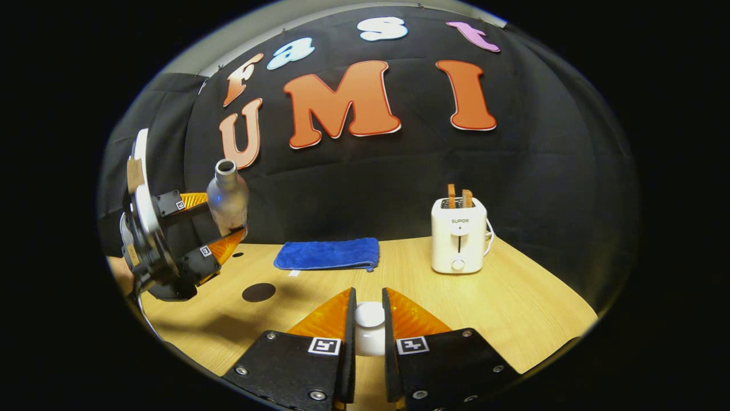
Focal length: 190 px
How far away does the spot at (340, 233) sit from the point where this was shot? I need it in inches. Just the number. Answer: 24.5
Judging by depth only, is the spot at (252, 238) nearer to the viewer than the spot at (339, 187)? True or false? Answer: false
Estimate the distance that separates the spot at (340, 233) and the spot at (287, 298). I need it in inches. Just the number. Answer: 13.0
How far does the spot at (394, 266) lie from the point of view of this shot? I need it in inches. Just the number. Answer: 17.2
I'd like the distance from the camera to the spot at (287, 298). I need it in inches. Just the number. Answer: 12.9
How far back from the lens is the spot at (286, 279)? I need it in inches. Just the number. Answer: 16.2
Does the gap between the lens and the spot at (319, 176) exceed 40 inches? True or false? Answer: false
